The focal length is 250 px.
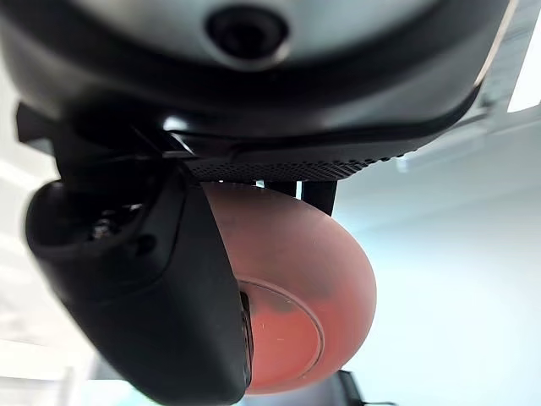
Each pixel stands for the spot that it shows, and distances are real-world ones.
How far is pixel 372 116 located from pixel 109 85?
0.166ft

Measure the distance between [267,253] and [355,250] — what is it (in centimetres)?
4.9

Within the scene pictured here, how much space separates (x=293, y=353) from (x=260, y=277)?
66mm

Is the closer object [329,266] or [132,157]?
[132,157]

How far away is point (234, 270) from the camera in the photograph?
4.54 inches

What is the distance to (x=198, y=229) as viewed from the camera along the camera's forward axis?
6.1cm

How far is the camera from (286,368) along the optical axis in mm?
154

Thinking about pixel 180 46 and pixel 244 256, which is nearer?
pixel 180 46

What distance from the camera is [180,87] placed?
46 millimetres

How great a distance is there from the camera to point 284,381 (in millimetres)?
155

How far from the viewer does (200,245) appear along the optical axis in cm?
6.1

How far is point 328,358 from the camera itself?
0.143m

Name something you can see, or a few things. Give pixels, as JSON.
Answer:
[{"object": "pink dish", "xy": [296, 304]}]

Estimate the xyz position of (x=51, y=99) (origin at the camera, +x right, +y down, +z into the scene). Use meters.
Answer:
(-0.039, -0.020, 0.046)

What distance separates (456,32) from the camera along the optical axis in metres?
0.043

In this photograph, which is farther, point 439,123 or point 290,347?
point 290,347

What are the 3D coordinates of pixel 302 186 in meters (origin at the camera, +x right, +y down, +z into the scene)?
(0.016, -0.013, 0.127)

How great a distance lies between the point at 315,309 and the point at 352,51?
11.3cm
